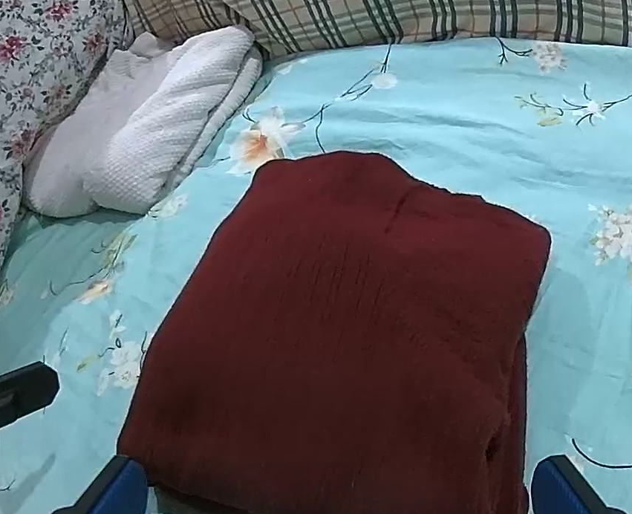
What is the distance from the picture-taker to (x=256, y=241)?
0.969 feet

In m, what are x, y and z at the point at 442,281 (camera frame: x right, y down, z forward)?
(0.069, 0.012, 0.245)

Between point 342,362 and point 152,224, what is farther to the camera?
point 152,224

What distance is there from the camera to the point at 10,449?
328 millimetres

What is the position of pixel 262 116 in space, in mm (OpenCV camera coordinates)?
(-68, -178, 559)

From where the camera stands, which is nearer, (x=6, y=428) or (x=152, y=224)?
(x=6, y=428)

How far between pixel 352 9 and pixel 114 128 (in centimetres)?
34.9

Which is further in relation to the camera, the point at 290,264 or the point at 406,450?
the point at 290,264

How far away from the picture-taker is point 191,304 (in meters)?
0.274

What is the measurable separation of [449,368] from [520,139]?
0.872 feet

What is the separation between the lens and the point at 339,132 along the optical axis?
1.573 ft

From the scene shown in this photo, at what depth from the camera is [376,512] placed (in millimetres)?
176

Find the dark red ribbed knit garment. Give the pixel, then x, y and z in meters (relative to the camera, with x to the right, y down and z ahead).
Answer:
(344, 351), at (0.014, 0.048, 0.227)

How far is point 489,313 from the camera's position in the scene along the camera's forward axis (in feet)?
0.739

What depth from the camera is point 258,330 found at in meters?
0.246

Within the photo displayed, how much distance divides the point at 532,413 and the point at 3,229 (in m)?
0.648

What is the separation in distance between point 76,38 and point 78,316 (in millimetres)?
469

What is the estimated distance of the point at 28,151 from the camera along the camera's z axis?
22.35 inches
